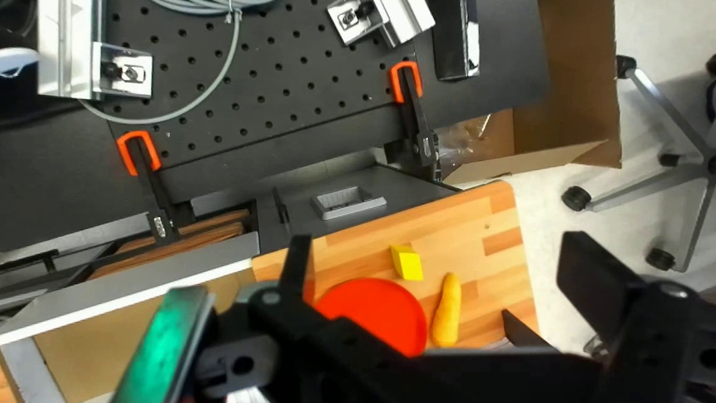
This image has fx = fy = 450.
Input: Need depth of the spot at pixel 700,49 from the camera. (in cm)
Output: 128.9 cm
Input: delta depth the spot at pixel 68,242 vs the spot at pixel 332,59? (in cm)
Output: 63.9 cm
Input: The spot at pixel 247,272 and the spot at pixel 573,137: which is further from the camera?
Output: The spot at pixel 573,137
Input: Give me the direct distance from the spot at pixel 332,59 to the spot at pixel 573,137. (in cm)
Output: 74.2 cm
